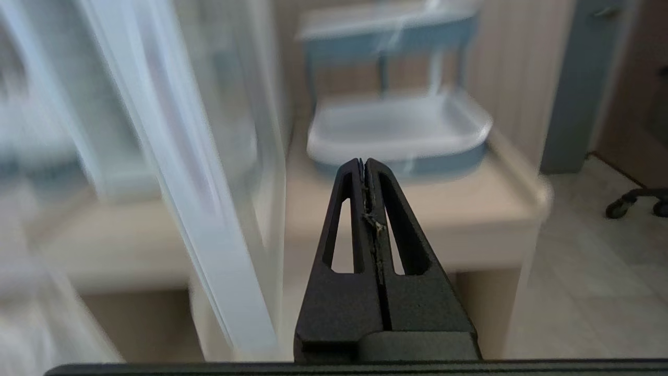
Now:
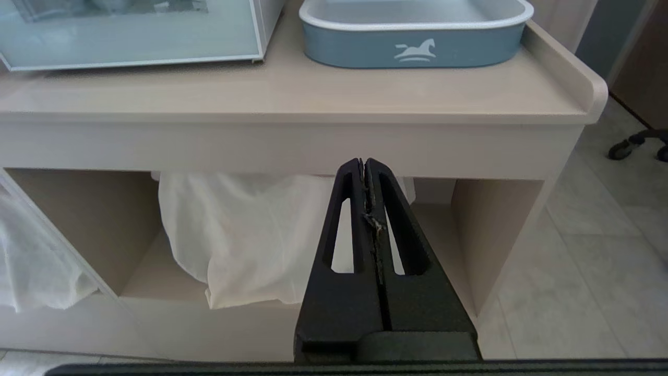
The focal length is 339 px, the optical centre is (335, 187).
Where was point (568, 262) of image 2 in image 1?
[585, 327]
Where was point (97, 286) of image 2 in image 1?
out of view
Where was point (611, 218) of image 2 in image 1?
[621, 278]
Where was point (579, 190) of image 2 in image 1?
[584, 252]
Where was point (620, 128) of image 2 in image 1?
[613, 187]
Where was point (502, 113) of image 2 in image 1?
[471, 220]
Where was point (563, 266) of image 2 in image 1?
[581, 332]
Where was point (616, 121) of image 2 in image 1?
[608, 181]
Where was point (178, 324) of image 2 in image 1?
out of view
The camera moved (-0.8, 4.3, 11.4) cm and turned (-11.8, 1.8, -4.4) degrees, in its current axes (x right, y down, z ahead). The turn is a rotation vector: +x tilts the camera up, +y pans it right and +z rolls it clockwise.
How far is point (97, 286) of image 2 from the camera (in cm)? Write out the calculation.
Match in image 1: out of view, so can't triangulate
Depth ≈ 78.7 cm
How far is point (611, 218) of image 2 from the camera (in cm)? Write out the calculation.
Match in image 1: (621, 278)
Lens distortion: small
Corrected for the turn = (621, 278) rotated by (11.8, -1.8, 4.4) degrees = (588, 225)
Shift in x = 588 − 611 = -23 px
Pixels from centre = 588 − 335 = 253 px
Depth = (focal length × move right − pixels from centre × move ahead) / shift = (339 × (-0.8) − 253 × 11.4) / (-23) = (-271.2 − 2884.2) / (-23) = -3155.4 / (-23) = 137.2 cm
